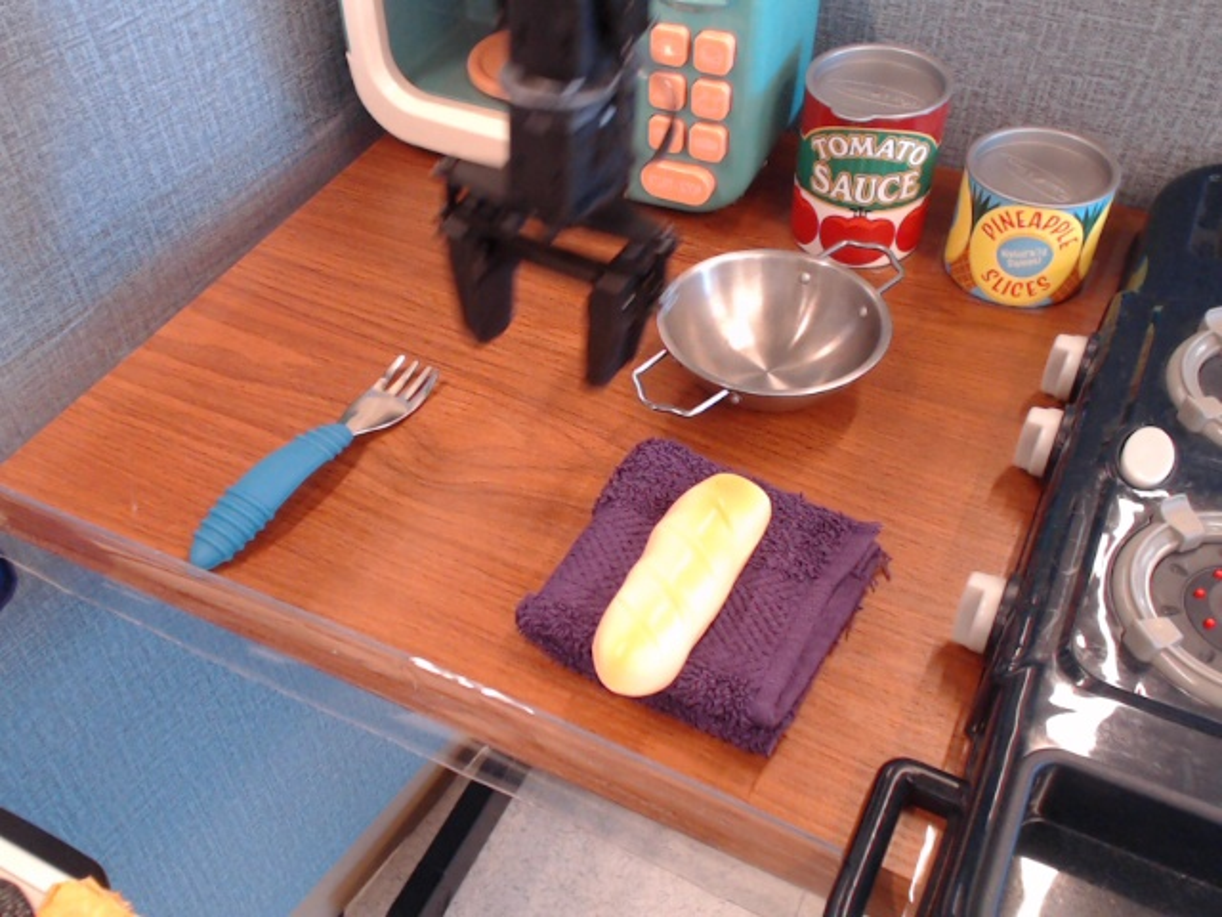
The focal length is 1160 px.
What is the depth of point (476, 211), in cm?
43.6
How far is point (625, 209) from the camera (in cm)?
41.8
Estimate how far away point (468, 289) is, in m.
0.448
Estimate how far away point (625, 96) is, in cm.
41.3
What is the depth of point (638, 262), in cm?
41.2
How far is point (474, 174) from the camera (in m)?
0.433
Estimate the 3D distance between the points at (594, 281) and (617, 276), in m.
0.009
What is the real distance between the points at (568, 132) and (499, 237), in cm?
6.1
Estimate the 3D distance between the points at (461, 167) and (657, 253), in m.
0.087
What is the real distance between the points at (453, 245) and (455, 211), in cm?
1.3
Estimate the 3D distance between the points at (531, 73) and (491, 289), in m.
0.098
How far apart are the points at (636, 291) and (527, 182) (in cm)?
5.4
